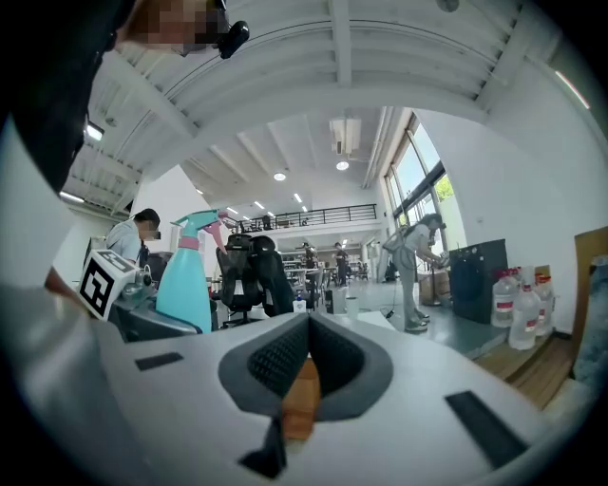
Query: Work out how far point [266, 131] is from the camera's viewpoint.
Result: about 170.9 in
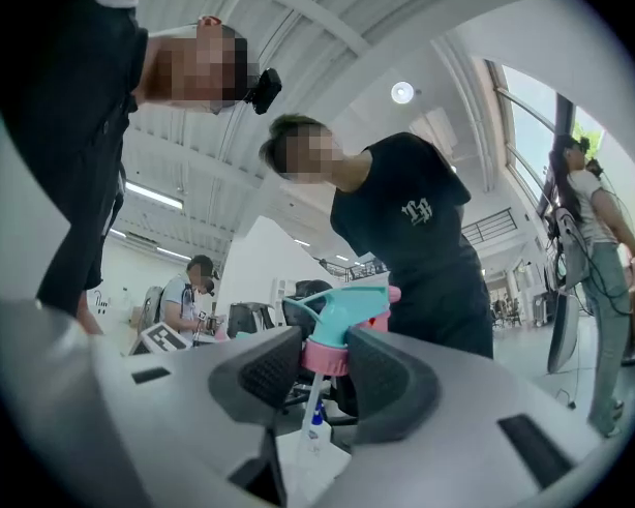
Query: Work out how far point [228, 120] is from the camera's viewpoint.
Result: about 48.5 in
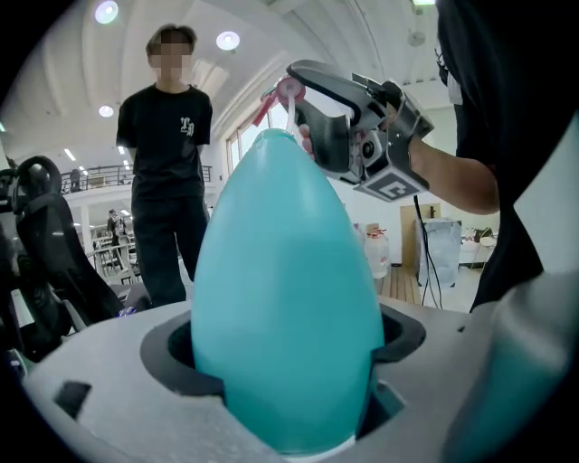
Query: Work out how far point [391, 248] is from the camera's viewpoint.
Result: about 73.7 in
